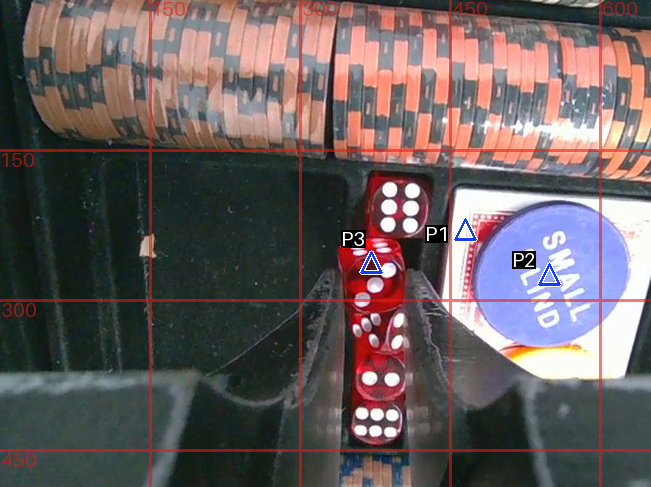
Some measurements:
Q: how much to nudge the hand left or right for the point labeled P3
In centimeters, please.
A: left by 0.1 cm
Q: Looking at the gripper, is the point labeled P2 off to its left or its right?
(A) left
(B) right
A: (B)
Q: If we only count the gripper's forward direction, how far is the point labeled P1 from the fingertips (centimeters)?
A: 1.2 cm
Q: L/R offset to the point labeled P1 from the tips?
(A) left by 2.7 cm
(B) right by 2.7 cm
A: (B)
